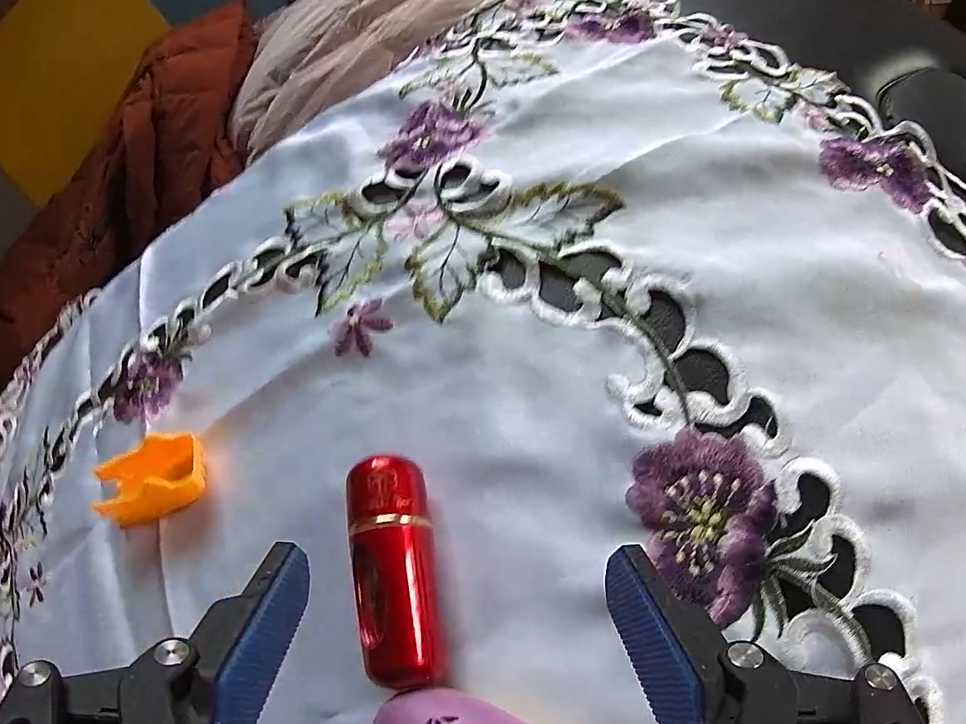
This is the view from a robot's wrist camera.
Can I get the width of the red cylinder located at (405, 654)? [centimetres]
About 2.4 cm across.
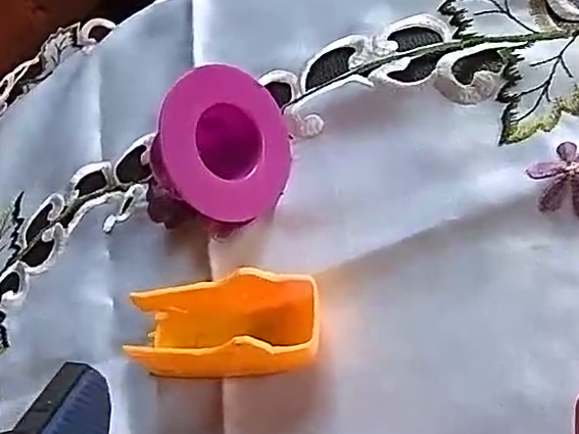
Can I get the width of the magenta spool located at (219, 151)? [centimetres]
About 5.5 cm across.
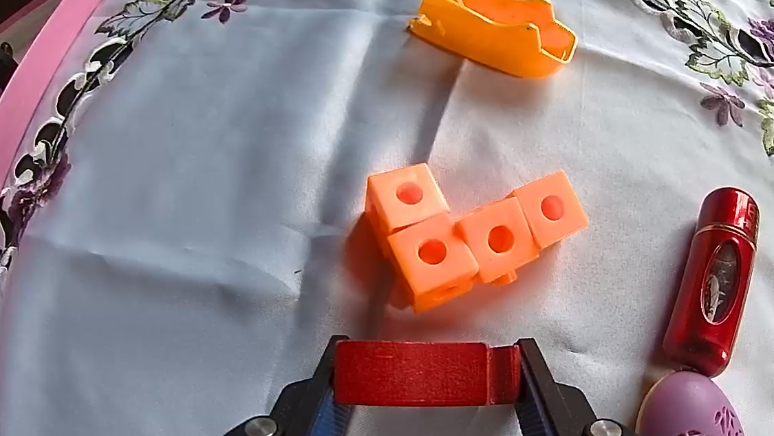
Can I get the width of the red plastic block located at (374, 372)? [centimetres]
About 1.5 cm across.
